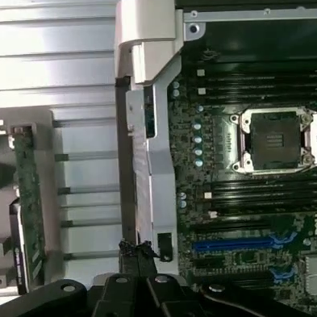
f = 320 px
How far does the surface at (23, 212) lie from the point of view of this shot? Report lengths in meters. Estimated at 0.284 meters.
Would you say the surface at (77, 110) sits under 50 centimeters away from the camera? Yep
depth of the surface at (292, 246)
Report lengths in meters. The surface at (292, 246) sits about 0.390 meters away.
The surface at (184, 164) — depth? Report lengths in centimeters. It's roughly 36.9 centimeters from the lens.
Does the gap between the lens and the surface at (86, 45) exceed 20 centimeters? Yep
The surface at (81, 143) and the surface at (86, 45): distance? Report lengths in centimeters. Estimated: 11.6 centimeters.
